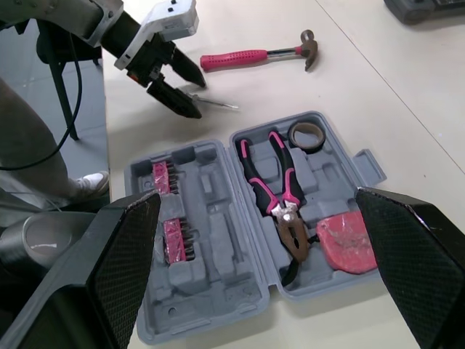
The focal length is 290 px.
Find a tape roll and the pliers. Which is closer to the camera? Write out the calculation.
Tape roll: at (306, 127), depth ≈ 34.5 cm
Pliers: at (291, 227), depth ≈ 28.1 cm
Comparison: 28.1 < 34.5
Closer: pliers
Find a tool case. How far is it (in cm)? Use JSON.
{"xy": [211, 291], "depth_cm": 26.5}
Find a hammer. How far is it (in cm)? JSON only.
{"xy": [307, 50], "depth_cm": 42.2}
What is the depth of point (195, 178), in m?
0.333
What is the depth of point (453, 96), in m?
0.362
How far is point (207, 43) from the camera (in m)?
0.475
